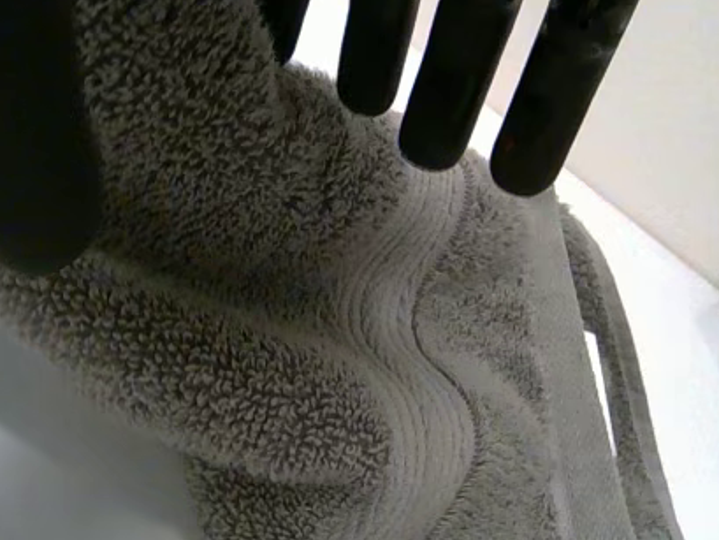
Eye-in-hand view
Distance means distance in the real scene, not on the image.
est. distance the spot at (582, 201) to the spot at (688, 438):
0.273m
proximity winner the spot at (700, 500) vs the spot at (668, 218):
the spot at (700, 500)
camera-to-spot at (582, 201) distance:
0.648m
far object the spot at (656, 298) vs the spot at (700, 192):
the spot at (700, 192)
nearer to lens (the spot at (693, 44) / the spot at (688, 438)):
the spot at (688, 438)
